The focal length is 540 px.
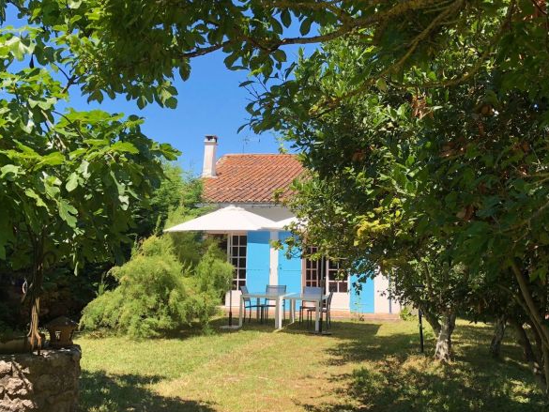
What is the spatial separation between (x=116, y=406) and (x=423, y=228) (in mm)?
4425

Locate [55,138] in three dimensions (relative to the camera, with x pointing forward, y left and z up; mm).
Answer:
(3933, 1568, 488)

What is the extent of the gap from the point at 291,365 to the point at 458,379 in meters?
2.53

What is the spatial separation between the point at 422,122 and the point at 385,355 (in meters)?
6.36

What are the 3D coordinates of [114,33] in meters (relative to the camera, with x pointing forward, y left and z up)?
(2.86, 0.84, 0.91)

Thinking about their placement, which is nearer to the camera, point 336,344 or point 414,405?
point 414,405

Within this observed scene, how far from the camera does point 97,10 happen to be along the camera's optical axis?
298cm

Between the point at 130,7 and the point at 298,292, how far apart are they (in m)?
13.5

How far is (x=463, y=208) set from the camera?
3381mm

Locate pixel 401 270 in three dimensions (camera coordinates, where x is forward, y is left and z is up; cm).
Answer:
(751, -178, -91)

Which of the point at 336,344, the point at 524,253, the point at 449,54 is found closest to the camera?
the point at 524,253

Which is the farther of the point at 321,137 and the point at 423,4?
the point at 321,137

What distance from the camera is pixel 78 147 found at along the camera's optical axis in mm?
3910

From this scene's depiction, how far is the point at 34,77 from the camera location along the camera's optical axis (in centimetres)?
367

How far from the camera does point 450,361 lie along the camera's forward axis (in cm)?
847

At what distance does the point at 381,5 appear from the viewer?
2.91 m

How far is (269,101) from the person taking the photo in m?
2.63

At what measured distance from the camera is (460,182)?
334cm

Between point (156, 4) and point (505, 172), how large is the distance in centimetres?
264

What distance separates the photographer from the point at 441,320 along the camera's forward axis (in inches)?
339

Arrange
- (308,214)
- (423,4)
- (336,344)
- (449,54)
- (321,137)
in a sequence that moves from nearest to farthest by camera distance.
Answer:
(423,4), (449,54), (321,137), (308,214), (336,344)

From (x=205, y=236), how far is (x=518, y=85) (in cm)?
1245

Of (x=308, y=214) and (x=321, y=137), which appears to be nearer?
(x=321, y=137)
